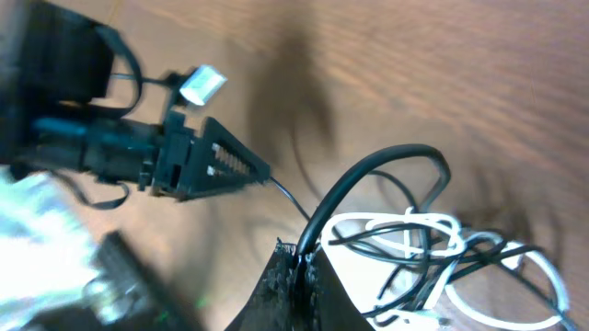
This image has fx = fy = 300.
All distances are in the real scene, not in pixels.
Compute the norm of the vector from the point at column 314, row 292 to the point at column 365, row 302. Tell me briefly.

28.5 cm or so.

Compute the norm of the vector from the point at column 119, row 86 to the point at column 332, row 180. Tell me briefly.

51.6 cm or so.

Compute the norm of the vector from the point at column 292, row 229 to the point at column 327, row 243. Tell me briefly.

4.9 cm or so.

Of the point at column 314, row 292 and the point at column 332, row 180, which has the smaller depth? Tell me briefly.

The point at column 314, row 292.

